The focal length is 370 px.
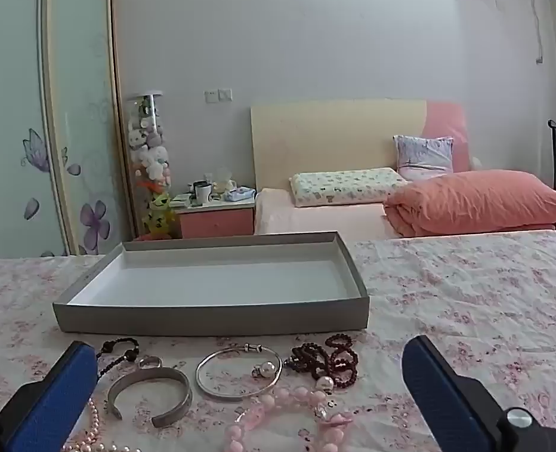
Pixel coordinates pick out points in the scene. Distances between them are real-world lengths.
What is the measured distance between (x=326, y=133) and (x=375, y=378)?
7.088 feet

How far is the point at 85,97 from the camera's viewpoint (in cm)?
178.8

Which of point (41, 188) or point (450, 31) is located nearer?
point (41, 188)

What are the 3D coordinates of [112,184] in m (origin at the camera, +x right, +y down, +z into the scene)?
(-1.038, -0.270, 2.149)

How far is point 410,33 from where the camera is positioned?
219.6 cm

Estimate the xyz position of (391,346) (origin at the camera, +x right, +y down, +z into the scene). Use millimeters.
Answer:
(104, 107, 308)

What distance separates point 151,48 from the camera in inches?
85.26

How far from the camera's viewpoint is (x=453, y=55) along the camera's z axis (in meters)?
2.241

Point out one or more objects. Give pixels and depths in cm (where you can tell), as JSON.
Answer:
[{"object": "pink flower bracelet", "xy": [287, 440]}, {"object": "thin silver bangle", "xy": [238, 372]}, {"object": "grey cuff", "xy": [148, 393], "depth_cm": 26.0}, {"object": "shallow grey tray", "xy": [216, 320], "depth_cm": 33.3}]

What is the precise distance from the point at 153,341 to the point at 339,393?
18.8cm

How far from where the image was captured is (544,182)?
2.517m

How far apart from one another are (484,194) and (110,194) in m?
2.006

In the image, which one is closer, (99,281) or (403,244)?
(99,281)

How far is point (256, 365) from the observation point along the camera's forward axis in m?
0.296

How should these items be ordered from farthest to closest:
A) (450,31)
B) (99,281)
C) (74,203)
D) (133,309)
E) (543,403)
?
(450,31) > (74,203) > (99,281) > (133,309) > (543,403)

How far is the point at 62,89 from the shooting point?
5.030 feet

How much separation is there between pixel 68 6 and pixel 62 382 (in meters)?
2.169

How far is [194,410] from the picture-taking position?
0.801 feet
